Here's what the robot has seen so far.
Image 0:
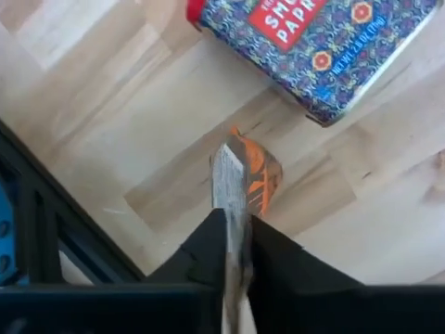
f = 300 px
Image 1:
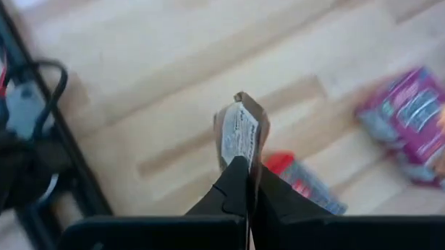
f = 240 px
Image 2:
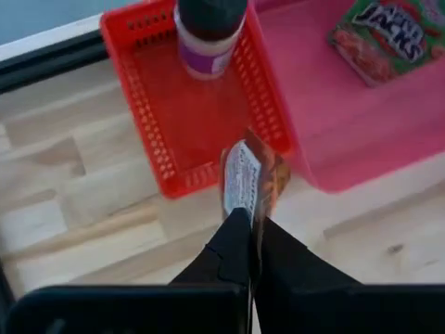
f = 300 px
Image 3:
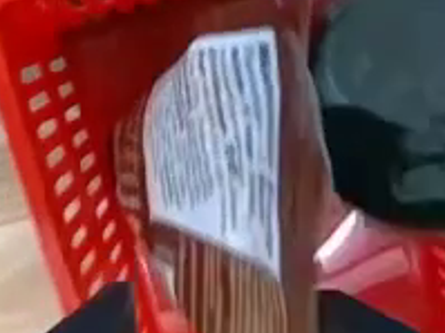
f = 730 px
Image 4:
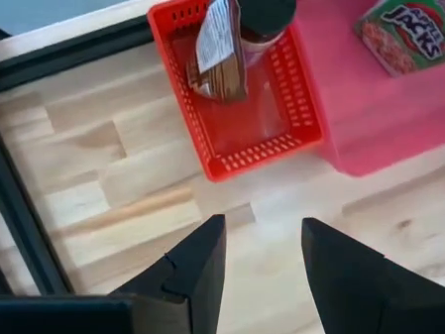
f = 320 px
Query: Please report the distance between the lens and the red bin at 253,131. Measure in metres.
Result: About 0.333 m.
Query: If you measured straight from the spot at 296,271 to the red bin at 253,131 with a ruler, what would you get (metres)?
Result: About 0.165 m.
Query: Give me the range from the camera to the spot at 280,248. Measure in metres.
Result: About 0.352 m.
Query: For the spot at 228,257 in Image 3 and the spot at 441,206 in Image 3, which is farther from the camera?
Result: The spot at 228,257 in Image 3.
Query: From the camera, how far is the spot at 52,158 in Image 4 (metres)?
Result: About 0.319 m.
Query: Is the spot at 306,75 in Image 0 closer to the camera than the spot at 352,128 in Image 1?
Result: Yes.
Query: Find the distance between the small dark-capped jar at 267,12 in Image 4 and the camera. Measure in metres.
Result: About 0.214 m.
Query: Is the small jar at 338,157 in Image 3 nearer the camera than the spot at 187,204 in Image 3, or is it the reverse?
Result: The small jar at 338,157 in Image 3.
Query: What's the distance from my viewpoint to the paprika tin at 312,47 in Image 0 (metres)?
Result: About 0.125 m.
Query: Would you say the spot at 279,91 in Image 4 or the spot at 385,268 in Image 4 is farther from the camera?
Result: The spot at 279,91 in Image 4.
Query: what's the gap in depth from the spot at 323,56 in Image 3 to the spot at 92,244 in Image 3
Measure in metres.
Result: About 0.080 m.
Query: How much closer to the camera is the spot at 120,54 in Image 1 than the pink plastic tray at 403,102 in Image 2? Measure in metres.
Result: 0.042 m.
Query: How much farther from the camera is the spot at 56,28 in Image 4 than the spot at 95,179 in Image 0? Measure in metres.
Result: 0.113 m.
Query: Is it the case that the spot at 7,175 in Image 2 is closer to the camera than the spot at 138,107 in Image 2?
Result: No.
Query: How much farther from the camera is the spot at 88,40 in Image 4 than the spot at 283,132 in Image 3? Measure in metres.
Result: 0.182 m.
